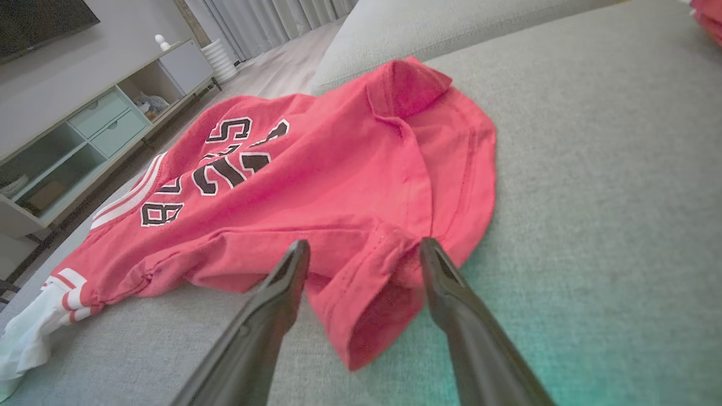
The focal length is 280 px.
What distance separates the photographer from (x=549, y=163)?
0.461ft

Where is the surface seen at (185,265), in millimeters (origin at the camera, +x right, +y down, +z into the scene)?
(-100, 22, 156)

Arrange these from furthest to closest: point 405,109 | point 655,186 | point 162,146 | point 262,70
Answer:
point 262,70 → point 162,146 → point 405,109 → point 655,186

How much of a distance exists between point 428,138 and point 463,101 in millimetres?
50

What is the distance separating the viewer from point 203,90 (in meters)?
2.848

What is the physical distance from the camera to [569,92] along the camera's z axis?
170 mm

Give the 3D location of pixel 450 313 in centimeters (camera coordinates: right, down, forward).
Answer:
(2.5, 2.4, 7.8)

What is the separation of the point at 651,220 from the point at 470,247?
7.0 cm

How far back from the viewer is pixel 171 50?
7.407ft

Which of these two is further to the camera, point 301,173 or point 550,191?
point 301,173

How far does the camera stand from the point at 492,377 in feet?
0.197

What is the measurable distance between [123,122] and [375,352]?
250.8cm

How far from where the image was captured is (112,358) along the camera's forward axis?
0.592ft

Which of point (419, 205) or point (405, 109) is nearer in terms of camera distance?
point (419, 205)

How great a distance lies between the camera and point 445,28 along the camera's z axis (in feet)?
1.572

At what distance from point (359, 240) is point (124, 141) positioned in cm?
244.7

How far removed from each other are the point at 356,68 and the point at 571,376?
1.890ft

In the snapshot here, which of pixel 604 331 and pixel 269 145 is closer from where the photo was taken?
pixel 604 331

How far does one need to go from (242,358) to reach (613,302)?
12.2 centimetres

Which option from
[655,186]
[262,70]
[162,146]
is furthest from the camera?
[262,70]

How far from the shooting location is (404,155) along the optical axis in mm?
171

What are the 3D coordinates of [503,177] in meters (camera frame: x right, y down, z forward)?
(0.074, -0.025, 0.145)

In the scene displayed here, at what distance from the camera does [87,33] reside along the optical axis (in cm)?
197.3
